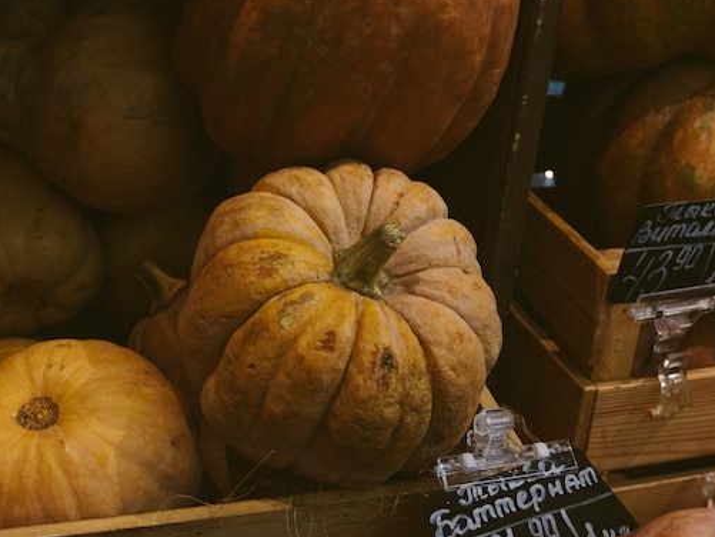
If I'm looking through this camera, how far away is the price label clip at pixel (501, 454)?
about 106.5 centimeters
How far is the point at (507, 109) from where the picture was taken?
about 117.2 centimeters
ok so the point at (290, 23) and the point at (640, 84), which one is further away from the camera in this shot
the point at (640, 84)
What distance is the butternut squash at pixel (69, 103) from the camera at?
about 117.6 centimeters
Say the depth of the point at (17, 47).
about 122.5 centimeters
